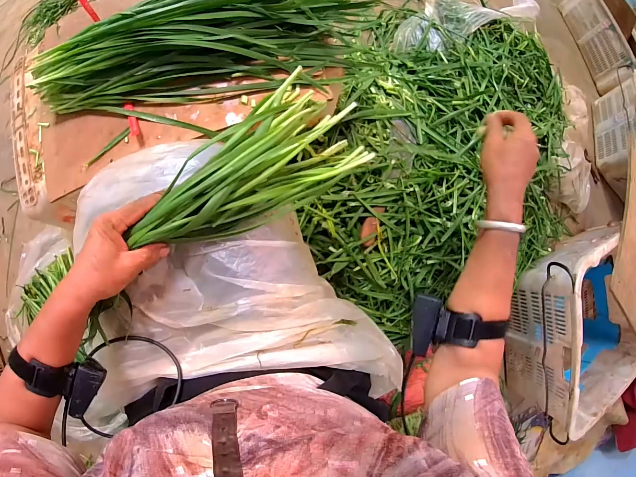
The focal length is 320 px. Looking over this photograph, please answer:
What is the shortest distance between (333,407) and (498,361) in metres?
0.199

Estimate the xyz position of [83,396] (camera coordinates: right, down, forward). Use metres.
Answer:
(-0.240, 0.167, 0.238)

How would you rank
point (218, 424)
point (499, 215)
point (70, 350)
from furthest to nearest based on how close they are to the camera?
point (499, 215) > point (70, 350) > point (218, 424)

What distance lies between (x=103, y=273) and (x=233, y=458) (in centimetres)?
19.9

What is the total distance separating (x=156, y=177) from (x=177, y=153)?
4.0 cm

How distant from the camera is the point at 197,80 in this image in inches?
15.51

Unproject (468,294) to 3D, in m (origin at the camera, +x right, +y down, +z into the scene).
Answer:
(0.167, 0.059, 0.322)

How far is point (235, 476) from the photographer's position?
0.165m

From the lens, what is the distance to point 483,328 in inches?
11.83

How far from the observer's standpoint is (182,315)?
33.6 centimetres

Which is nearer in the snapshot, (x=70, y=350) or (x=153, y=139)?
(x=70, y=350)

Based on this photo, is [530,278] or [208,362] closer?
[208,362]

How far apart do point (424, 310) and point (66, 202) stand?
54.6cm

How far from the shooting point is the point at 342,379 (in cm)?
36.6

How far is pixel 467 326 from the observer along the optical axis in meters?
0.306

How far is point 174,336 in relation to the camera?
34.0 centimetres

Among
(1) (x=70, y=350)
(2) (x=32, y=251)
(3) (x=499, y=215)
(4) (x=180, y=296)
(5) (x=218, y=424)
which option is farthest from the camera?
(2) (x=32, y=251)

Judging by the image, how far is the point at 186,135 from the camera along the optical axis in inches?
15.39

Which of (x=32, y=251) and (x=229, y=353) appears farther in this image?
(x=32, y=251)

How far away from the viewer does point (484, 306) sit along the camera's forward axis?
0.302 meters

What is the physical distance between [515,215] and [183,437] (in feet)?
1.231

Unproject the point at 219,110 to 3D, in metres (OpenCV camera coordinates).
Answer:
(-0.131, -0.178, 0.404)

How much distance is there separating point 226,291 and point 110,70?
0.352 metres
